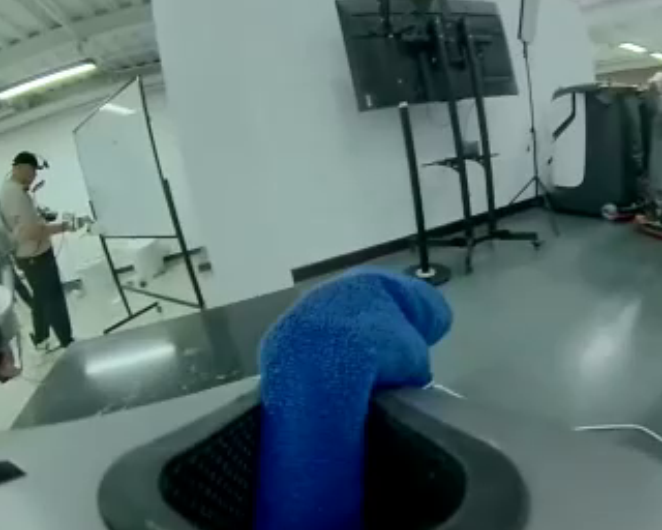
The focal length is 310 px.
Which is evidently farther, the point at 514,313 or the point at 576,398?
the point at 514,313

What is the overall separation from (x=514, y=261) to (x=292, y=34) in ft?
6.118

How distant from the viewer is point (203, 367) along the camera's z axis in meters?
0.444

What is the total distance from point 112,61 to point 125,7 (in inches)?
46.96

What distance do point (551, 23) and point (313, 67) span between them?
2448 mm

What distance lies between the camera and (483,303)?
145.1 centimetres

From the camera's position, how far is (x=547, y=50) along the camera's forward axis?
2.088 m

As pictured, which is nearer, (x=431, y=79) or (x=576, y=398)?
(x=576, y=398)

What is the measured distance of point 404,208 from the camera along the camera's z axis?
215.1 centimetres

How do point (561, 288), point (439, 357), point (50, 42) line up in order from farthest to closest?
point (50, 42) → point (561, 288) → point (439, 357)

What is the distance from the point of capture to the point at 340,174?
6.255 ft

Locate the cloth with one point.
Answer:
(334, 390)

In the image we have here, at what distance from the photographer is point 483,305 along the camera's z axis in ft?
4.704

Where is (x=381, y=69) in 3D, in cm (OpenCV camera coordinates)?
(29.8, -110.3, 156.8)

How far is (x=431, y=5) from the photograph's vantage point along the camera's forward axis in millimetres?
1506

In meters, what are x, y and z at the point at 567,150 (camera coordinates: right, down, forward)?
(1.924, -0.878, 2.090)

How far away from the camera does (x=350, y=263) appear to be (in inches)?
84.71

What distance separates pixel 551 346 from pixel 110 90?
4983 millimetres
